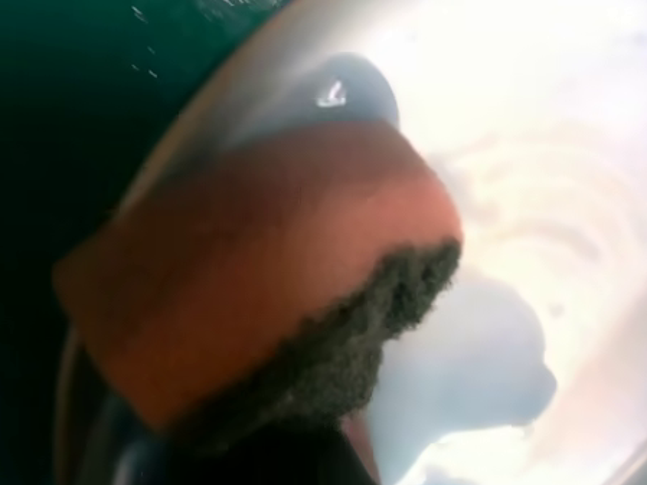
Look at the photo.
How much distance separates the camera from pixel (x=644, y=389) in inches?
About 5.5 in
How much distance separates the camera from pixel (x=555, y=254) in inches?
About 4.5 in
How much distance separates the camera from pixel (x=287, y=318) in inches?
About 3.1 in
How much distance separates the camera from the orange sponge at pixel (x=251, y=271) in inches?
About 3.1 in
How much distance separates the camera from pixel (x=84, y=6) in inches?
About 2.5 in
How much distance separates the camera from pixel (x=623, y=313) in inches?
About 5.0 in
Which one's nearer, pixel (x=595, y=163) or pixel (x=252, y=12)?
Pixel (x=252, y=12)
